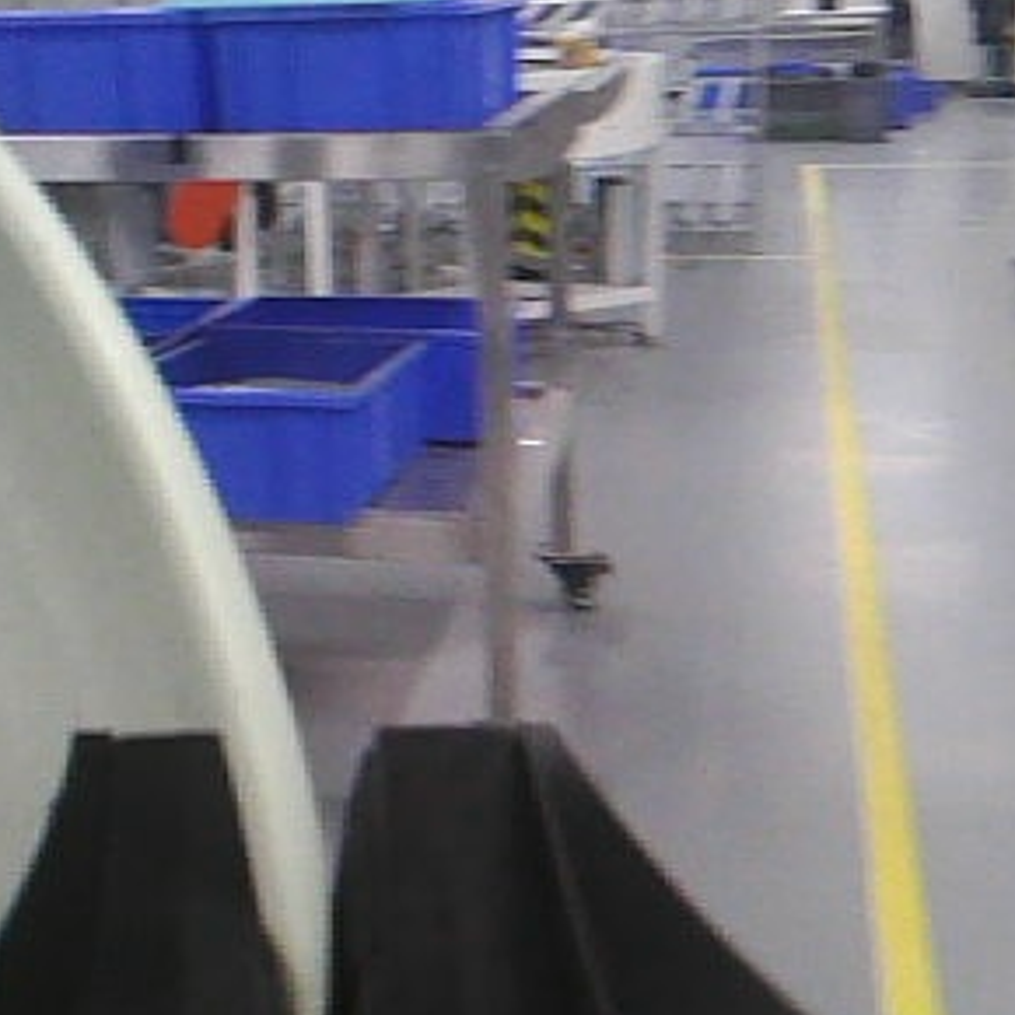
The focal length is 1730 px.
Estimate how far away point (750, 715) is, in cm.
232.4
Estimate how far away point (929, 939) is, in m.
1.847
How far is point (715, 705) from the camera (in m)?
2.362
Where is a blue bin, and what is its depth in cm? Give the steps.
Pixel: (428, 61)
Edge pixels: (360, 6), (365, 132)
Apparent size = sqrt((365 - 360)^2 + (132 - 6)^2) = 126 px
Real size: about 12.9 cm
Distance from the camera = focal length * real size / apparent size = 1730 * 12.9 / 126 = 177.1 cm
